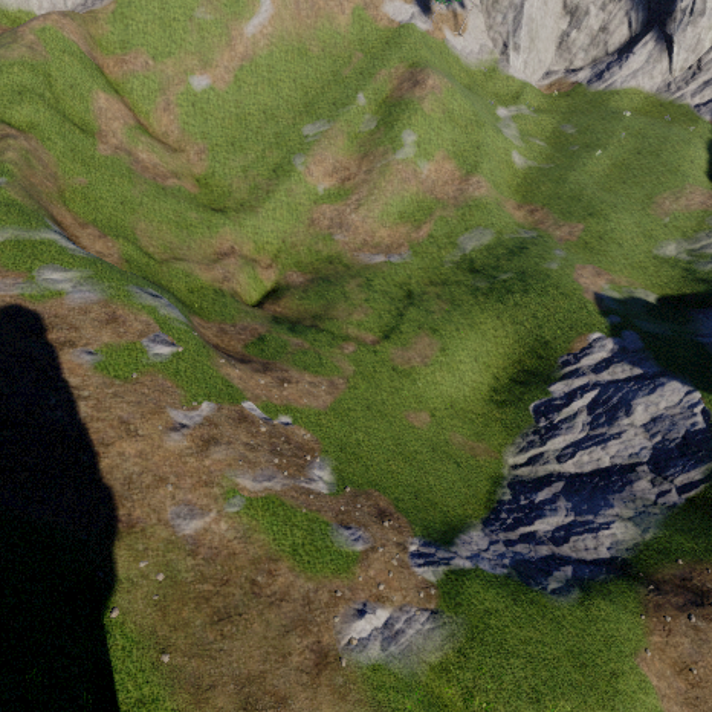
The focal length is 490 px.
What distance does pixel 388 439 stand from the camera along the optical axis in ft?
97.0

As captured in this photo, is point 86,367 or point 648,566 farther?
point 648,566

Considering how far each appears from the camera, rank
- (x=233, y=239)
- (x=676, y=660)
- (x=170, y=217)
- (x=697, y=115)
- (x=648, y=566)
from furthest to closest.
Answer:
(x=697, y=115), (x=233, y=239), (x=170, y=217), (x=648, y=566), (x=676, y=660)

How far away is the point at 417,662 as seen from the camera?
17.5m

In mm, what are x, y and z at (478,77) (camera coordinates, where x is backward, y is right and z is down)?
(-62243, 13860, -32127)

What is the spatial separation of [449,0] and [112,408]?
63.6 m

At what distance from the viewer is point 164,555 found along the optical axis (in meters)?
16.6

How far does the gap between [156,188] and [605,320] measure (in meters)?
36.4

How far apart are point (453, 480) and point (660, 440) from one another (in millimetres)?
12539

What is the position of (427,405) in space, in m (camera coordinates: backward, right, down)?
(-33.49, 4.63, 3.49)

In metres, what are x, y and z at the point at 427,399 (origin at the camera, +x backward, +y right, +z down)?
(-33.85, 4.67, 3.11)

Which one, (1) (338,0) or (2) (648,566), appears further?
(1) (338,0)

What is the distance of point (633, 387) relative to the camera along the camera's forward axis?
33.7 meters

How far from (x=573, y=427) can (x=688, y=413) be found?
6098 mm

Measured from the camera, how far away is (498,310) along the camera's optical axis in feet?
133

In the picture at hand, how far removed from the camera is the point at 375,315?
38.5 meters

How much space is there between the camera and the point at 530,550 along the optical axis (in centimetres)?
2466

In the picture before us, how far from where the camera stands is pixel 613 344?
3702cm

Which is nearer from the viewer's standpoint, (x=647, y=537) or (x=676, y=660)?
(x=676, y=660)

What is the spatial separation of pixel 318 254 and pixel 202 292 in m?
12.3

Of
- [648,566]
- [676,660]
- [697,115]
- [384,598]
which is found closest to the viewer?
[384,598]

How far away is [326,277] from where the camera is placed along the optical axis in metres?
41.9

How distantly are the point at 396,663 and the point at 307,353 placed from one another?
66.4 ft
